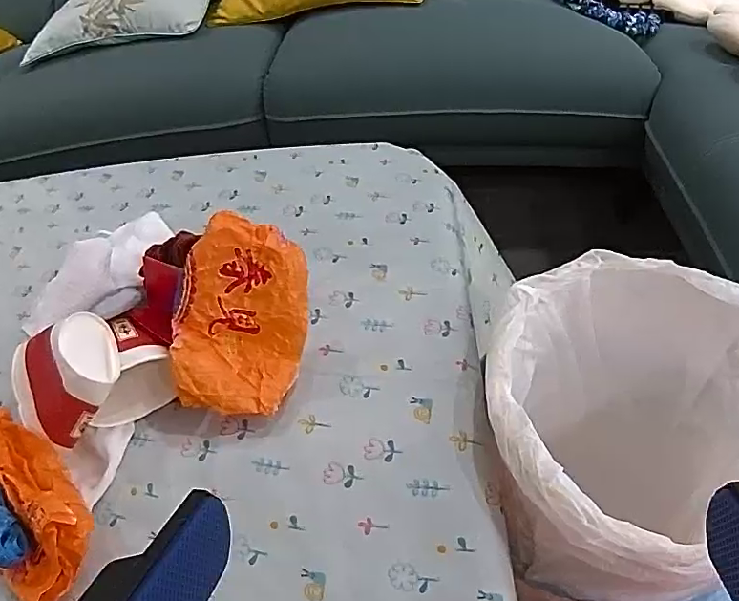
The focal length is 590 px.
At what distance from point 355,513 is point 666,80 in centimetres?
94.5

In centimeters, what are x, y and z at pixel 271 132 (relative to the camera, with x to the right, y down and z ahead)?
(-17.7, -29.2, 100.1)

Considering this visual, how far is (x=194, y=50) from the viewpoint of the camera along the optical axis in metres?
1.004

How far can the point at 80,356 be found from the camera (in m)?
0.322

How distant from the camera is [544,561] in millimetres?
332

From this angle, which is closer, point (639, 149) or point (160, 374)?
point (160, 374)

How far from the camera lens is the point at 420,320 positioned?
43.3 centimetres

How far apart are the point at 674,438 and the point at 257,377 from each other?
373mm

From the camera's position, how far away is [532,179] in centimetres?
132.3

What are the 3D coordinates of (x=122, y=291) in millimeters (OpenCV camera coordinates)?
(-187, -8, 419)

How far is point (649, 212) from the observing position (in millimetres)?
1223

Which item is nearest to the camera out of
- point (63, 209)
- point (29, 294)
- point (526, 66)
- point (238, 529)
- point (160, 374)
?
point (238, 529)

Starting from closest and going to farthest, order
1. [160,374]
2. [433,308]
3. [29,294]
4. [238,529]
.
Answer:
[238,529] → [160,374] → [433,308] → [29,294]

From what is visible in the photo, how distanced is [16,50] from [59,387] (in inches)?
54.76

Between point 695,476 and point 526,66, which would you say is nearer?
point 695,476

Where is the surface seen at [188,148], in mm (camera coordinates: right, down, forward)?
(-328, -269, 1002)

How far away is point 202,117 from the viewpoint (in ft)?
3.187

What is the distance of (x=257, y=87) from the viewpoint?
968mm

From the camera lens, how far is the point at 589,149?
1.008m

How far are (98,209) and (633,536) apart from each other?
56.8cm

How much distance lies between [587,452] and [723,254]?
37.5 cm

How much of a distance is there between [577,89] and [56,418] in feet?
3.032

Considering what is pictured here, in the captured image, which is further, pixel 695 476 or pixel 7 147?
pixel 7 147
